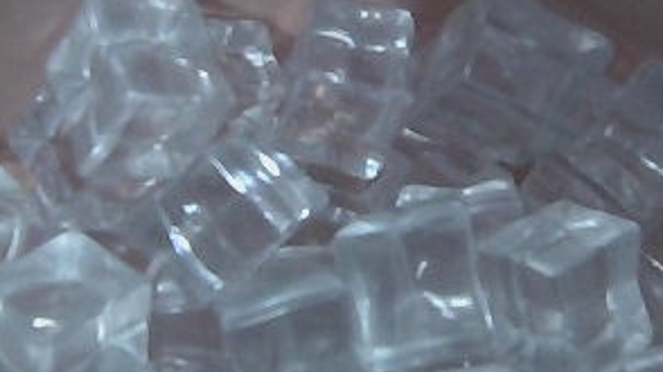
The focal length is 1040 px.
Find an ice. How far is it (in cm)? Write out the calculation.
Location: (404, 258)
Edges: (397, 211), (429, 363)
Size in pixels = √((429 - 397)² + (363 - 211)²) = 155 px
Actual size ≈ 2.6 cm
Depth = focal length · actual size / size in pixels = 1040 · 2.6 / 155 = 17.4 cm
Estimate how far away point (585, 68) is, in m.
0.170
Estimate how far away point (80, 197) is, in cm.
17.8
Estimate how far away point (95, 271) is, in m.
0.180
